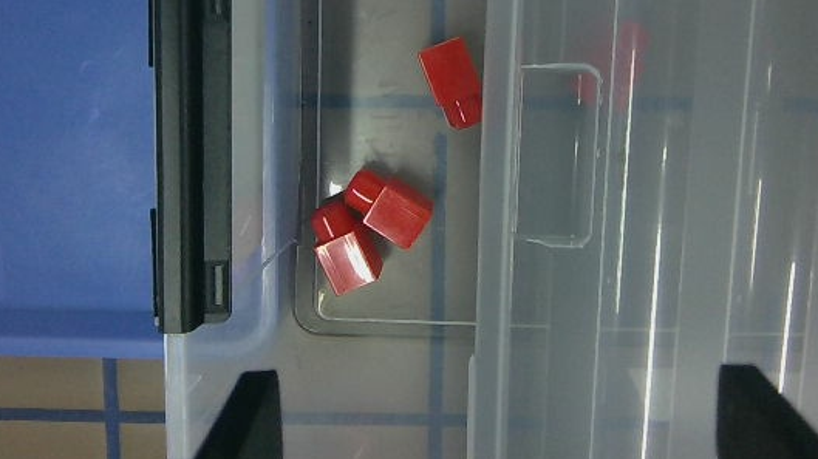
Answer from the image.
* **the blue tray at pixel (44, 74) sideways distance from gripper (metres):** left by 0.287
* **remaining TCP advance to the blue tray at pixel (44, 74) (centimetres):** 33.9
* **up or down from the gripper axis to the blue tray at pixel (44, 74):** up
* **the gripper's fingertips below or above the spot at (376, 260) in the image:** below
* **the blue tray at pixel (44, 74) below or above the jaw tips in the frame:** above
